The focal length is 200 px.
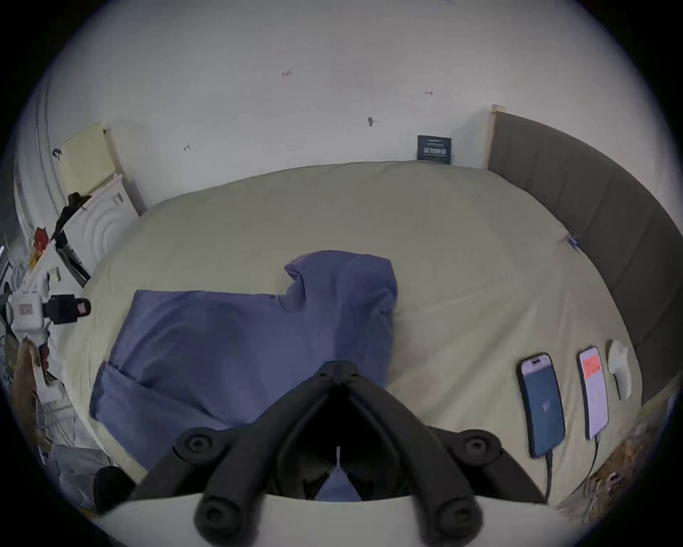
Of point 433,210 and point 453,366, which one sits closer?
point 453,366

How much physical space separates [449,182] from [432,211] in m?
0.247

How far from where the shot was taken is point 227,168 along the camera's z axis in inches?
34.02

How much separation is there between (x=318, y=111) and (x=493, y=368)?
1.016 m

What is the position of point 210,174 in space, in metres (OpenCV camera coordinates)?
(-0.728, -0.551, 0.877)

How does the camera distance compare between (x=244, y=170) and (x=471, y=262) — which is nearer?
(x=471, y=262)

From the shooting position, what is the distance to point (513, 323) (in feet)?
0.757

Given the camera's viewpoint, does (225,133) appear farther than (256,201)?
Yes

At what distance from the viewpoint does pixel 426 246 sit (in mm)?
363

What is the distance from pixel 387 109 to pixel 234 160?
0.777m

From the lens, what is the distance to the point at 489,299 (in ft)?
0.878

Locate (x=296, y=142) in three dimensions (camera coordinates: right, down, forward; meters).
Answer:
(-0.208, -0.609, 0.797)

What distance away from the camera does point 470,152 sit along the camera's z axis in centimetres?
76.2

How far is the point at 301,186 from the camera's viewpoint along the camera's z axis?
25.69 inches

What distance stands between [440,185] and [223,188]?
0.929m

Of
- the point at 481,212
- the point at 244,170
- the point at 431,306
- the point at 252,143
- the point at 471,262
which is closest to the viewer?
the point at 431,306

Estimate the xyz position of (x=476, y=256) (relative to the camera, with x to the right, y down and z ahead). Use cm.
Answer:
(25.8, -3.4, 33.2)

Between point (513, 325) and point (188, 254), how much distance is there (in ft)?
2.344

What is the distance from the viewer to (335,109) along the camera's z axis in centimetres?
68.8

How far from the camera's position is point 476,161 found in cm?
78.8

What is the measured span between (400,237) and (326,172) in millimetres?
504

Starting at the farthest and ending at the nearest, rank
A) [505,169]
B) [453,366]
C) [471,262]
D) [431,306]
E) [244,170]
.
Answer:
[244,170] > [505,169] > [471,262] > [431,306] > [453,366]

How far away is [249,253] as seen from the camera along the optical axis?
1.324 ft
